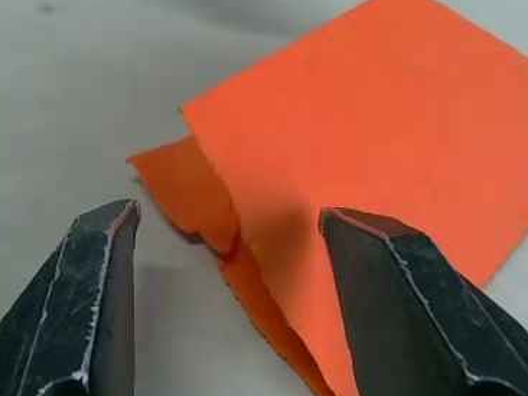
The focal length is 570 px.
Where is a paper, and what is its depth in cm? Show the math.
Location: (398, 113)
Endpoints: (237, 76), (490, 277)
Size in pixels = √((490 − 237)² + (277 − 76)²) = 323 px
True size ≈ 7.3 cm
Depth = focal length × true size ÷ size in pixels = 570 × 7.3 ÷ 323 = 12.9 cm
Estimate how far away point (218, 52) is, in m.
0.15
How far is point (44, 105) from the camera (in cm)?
13.6
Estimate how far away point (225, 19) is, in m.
0.16
